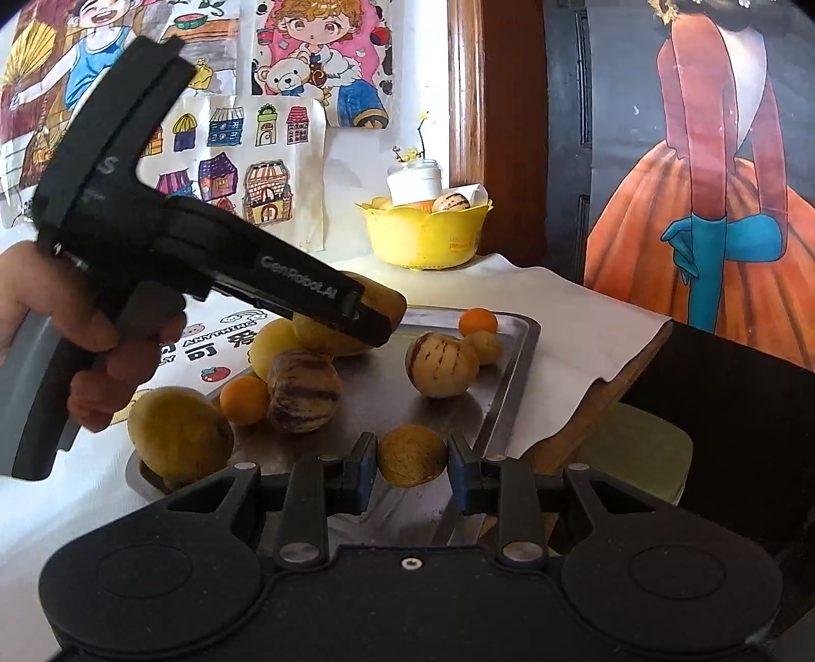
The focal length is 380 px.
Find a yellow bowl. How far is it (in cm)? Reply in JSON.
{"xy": [411, 238], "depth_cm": 51.6}
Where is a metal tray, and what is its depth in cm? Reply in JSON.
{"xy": [380, 398], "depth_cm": 26.1}
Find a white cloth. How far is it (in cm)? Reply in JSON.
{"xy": [592, 334], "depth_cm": 36.4}
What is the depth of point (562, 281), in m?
0.525
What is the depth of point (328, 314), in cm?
14.1
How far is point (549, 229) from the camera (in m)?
0.764
